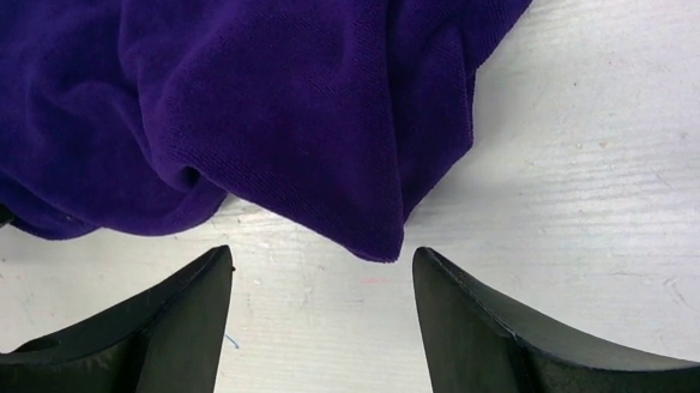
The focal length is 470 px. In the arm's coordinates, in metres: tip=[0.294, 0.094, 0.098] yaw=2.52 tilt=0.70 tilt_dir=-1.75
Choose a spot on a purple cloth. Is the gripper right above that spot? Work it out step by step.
Purple cloth: at (166, 59)
Where the gripper would land: (347, 232)
Gap right in the image ≈ -0.091 m
Gap up in the image ≈ 0.062 m
Image right, in the arm's axes = (cos(yaw), sin(yaw)) = (cos(2.52), sin(2.52)) = (-0.813, 0.582)
Image up, in the arm's axes = (-sin(yaw), cos(yaw)) = (-0.582, -0.813)
Move = gap right × image right + gap up × image up = -0.091 × (-0.813, 0.582) + 0.062 × (-0.582, -0.813) = (0.038, -0.103) m
New position = tip + move = (0.294, 0.094) + (0.038, -0.103) = (0.332, -0.009) m
Distance to move = √(0.038² + (-0.103)²) = 0.110 m
Lined up (within 0.02 m)? 0.110 ≥ 0.02, so no
